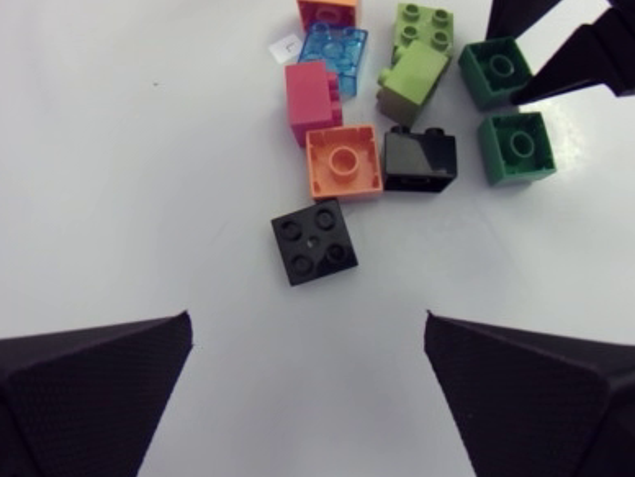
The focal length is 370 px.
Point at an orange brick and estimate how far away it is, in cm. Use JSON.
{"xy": [342, 148], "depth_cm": 16.3}
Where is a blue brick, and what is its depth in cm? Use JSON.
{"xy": [334, 45], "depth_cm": 17.4}
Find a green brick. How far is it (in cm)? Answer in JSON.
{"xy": [495, 69], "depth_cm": 15.9}
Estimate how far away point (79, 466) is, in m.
0.047
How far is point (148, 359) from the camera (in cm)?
7.8
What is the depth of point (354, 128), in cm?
16.2
